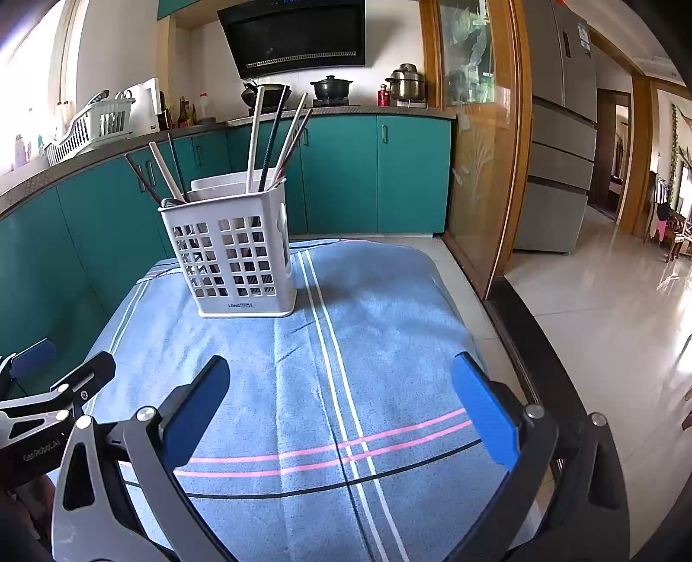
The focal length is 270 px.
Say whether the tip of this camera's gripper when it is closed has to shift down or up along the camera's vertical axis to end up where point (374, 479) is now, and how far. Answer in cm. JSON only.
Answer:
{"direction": "down", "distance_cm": 11.5}

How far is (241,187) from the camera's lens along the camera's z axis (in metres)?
0.295

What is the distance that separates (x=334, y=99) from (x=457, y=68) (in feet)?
2.502

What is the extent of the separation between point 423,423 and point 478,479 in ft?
0.245

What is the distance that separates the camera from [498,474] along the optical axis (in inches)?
5.72

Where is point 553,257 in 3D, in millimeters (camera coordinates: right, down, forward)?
(1441, -162, 1386)

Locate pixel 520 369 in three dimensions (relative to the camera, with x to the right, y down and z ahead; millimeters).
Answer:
(638, 317, 758)

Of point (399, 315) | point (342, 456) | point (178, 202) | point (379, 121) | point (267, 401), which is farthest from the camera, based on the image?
point (379, 121)

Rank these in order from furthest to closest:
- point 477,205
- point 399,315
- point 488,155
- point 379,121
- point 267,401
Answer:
point 379,121, point 477,205, point 488,155, point 399,315, point 267,401

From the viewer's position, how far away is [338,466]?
0.568 feet

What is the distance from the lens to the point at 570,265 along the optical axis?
1.304 metres

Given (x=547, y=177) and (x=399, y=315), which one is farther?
(x=547, y=177)

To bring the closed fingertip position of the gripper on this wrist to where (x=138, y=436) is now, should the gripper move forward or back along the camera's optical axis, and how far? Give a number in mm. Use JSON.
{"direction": "back", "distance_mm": 79}

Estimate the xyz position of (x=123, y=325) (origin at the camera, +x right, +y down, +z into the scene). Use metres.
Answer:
(-0.340, 0.069, 0.307)

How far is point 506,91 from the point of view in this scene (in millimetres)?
659

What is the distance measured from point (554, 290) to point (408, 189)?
1.014 meters

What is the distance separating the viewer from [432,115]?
116.7cm

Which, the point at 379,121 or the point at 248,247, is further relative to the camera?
the point at 379,121

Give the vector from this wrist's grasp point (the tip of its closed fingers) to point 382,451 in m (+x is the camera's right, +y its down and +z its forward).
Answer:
(0.032, 0.101, 0.052)

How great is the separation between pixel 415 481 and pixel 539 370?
90.1 cm

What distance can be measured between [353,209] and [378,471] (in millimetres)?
1460

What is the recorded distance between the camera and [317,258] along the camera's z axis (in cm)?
41.7

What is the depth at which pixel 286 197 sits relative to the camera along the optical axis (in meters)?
1.474

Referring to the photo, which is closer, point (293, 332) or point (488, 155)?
point (293, 332)

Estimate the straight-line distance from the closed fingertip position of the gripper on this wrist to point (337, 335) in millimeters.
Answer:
166

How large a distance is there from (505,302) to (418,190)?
0.788m

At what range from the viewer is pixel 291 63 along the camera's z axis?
1.349m
